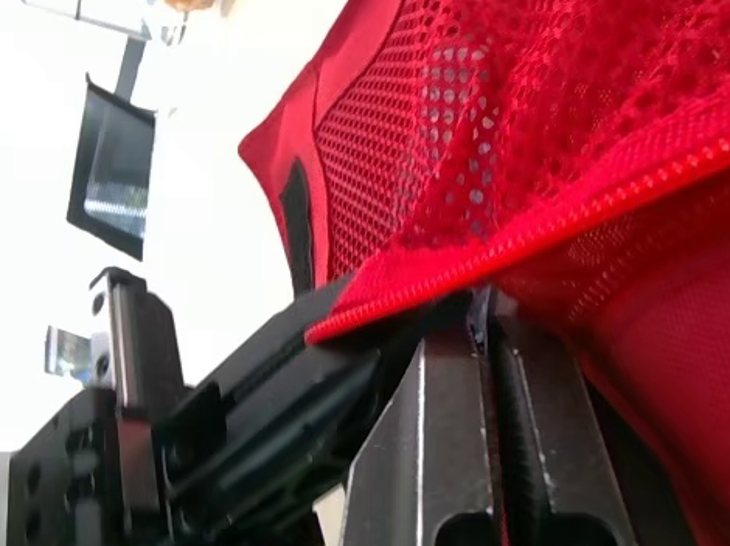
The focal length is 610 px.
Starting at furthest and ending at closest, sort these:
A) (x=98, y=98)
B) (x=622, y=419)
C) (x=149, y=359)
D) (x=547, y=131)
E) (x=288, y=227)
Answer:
(x=98, y=98)
(x=288, y=227)
(x=149, y=359)
(x=547, y=131)
(x=622, y=419)

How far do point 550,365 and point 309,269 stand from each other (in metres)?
0.121

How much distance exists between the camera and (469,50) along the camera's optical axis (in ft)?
0.412

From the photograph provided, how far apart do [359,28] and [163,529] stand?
0.491ft

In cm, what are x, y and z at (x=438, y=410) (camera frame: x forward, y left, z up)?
(6.5, -0.8, -1.5)

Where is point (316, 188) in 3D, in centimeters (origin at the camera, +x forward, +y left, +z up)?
(18.7, 1.5, 2.6)

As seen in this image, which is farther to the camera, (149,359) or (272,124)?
(272,124)

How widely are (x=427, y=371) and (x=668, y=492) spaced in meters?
0.029

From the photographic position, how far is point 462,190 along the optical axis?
0.113 metres

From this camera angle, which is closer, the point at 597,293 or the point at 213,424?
the point at 597,293

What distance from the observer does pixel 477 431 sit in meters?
0.062

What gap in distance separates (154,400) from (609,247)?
0.325ft

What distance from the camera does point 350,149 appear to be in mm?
174

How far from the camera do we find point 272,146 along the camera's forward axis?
22.4 centimetres

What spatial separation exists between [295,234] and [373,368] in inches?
4.26

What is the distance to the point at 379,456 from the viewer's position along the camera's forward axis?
0.063 m

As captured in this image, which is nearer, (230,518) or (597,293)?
(597,293)

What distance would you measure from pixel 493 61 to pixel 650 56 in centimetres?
4.0

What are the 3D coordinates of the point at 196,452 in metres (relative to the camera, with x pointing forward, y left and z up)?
(0.115, 0.032, -0.034)

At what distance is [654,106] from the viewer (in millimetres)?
80

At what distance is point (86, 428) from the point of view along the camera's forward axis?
0.121 m

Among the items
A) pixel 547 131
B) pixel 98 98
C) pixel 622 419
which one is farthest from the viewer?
pixel 98 98

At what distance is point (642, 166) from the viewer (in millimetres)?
62
